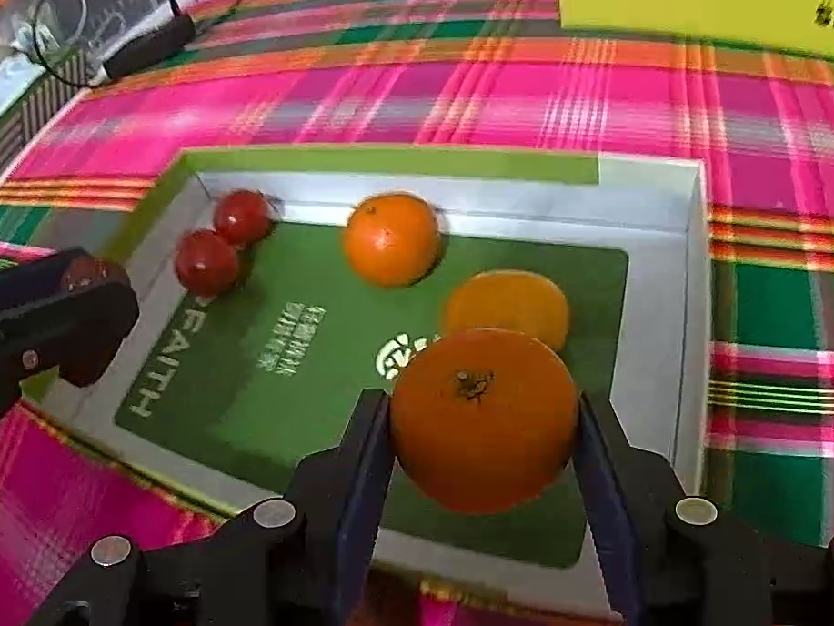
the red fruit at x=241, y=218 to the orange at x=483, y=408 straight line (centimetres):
17.4
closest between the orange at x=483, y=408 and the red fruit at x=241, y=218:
orange
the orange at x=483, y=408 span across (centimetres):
3.8
